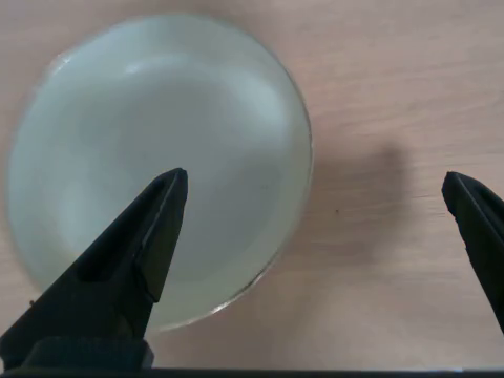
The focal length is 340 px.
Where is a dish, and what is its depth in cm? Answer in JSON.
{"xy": [158, 156], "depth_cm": 17.4}
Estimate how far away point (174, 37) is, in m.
0.181
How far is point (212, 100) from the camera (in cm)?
18.0
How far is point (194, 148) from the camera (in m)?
0.174
